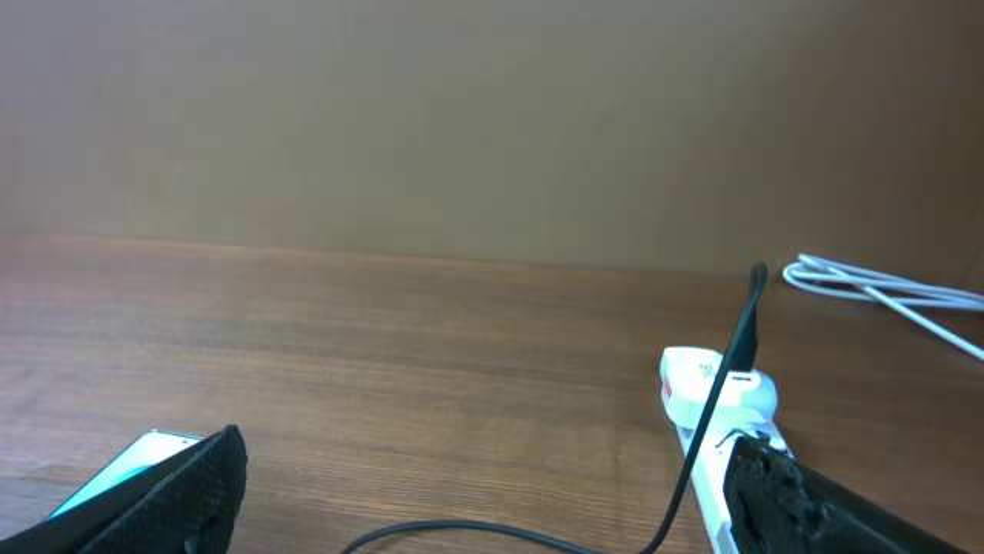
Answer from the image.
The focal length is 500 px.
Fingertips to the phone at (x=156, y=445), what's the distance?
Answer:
334 millimetres
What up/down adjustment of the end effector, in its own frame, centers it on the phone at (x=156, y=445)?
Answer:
down 170 millimetres
